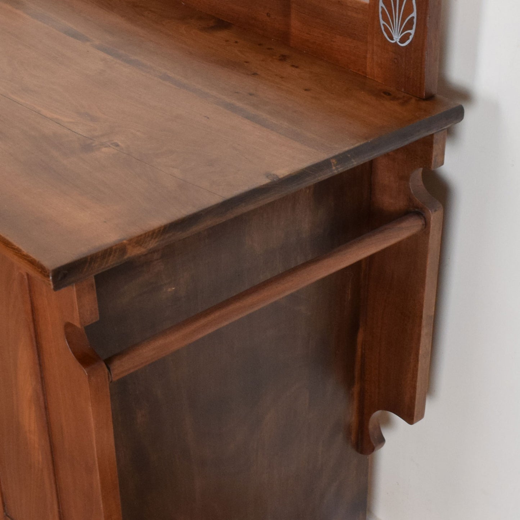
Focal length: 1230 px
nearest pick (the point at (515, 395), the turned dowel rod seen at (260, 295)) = turned dowel rod seen at (260, 295)
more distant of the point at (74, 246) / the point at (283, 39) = point at (283, 39)
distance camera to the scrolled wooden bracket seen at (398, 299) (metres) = 1.4
